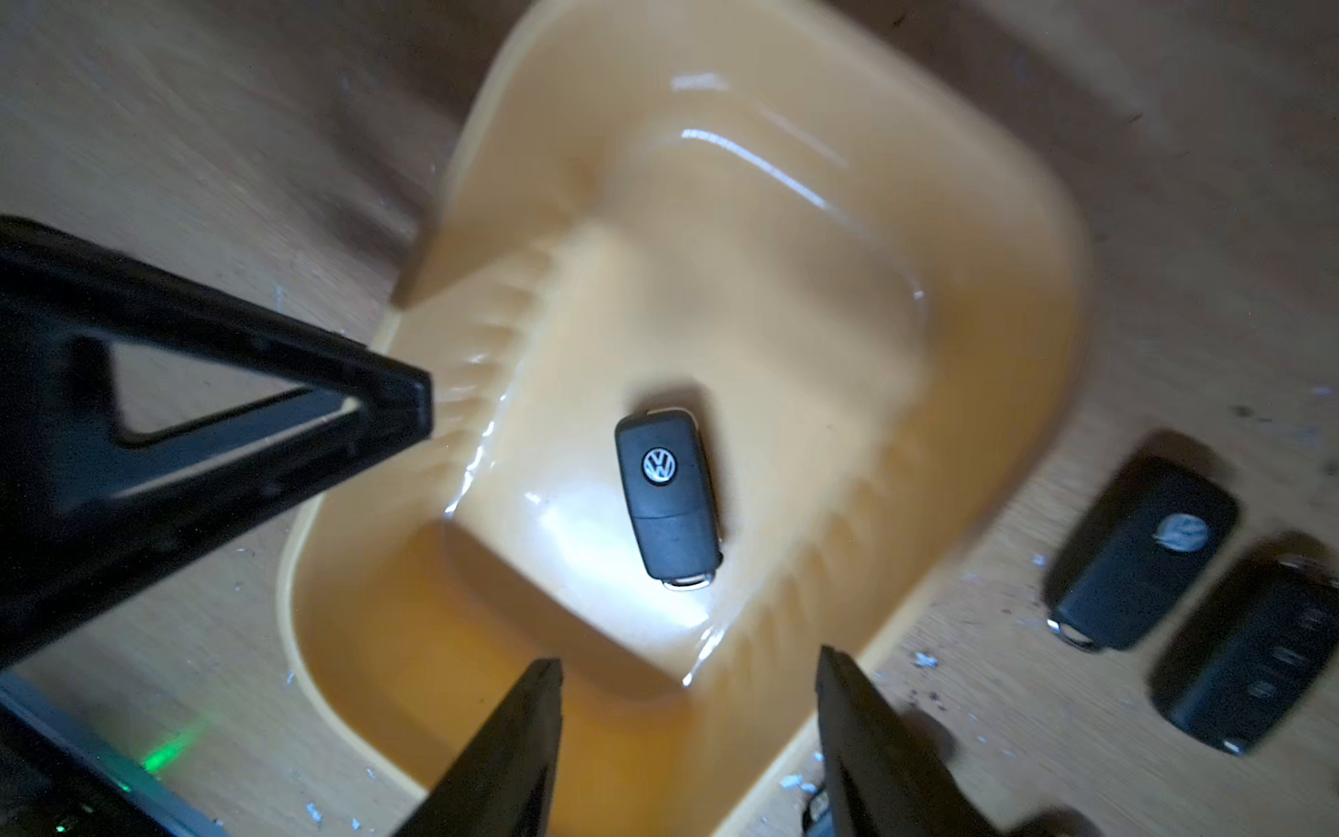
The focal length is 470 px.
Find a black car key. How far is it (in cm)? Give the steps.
Location: (662, 460)
Opposite edges: (653, 412), (687, 589)
Size in pixels = √((687 − 653)² + (589 − 412)²) = 180 px
True size ≈ 6.9 cm
Distance = focal length × true size ÷ size in pixels = 470 × 6.9 ÷ 180 = 18.0 cm
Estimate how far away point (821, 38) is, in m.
0.112
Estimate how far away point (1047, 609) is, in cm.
18.1
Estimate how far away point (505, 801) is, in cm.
8.0
